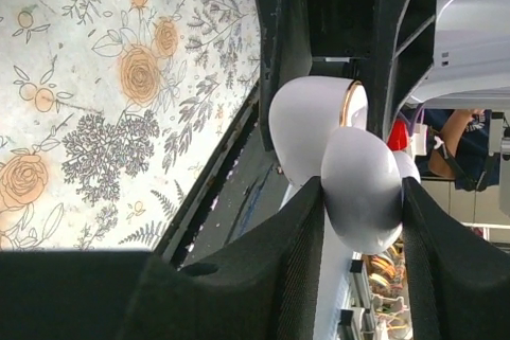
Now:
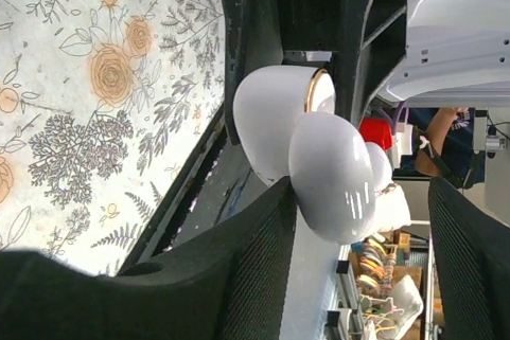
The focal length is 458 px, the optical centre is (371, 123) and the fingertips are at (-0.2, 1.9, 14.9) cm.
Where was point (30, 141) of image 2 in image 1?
[63, 140]
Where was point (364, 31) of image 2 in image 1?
[396, 41]
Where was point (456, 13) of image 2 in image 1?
[480, 18]
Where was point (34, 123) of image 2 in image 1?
[68, 122]
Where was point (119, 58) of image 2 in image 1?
[147, 59]
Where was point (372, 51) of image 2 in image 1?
[401, 59]
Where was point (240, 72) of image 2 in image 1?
[274, 81]
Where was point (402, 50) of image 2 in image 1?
[430, 58]
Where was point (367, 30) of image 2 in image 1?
[399, 40]
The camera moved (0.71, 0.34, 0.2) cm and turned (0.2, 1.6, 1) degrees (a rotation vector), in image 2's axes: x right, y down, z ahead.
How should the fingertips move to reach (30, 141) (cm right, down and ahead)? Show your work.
Match in image 1: (63, 140)
Lens distortion: too large to triangulate
Estimated depth ≈ 24.7 cm
Right of the camera ≈ -18.7 cm
Down from the camera ≈ 1.0 cm
Offset = (right, down, depth) - fingertips = (-18.7, 1.0, 24.7) - (-0.2, 1.9, 14.9) = (-18.5, -0.9, 9.8) cm
Between the fingers? no
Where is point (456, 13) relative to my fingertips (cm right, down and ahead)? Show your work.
Match in image 1: (480, 18)
Lens distortion: small
With the camera's turn undone = (480, 18) rotated by (-0.2, -1.6, -1) degrees = (465, 19)
Disparity in x = 465 - 456 = 9 px, too small to triangulate
Estimated depth ≈ 35.2 cm
Right of the camera = (x - centre x) * depth / focal length = (456 - 371) * 35.2 / 458 = 6.5 cm
Down from the camera = (y - centre y) * depth / focal length = (13 - 123) * 35.2 / 458 = -8.5 cm
Offset = (right, down, depth) - fingertips = (6.5, -8.5, 35.2) - (-0.2, 1.9, 14.9) = (6.7, -10.4, 20.3) cm
Between the fingers? no
